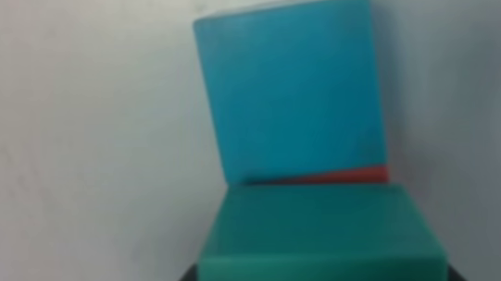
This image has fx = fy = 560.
Query: need width of the blue cube at x=290, y=88
Result: about 4.3 centimetres
Query: Estimate the camera's range to the blue cube at x=290, y=88.
Result: about 14.4 centimetres
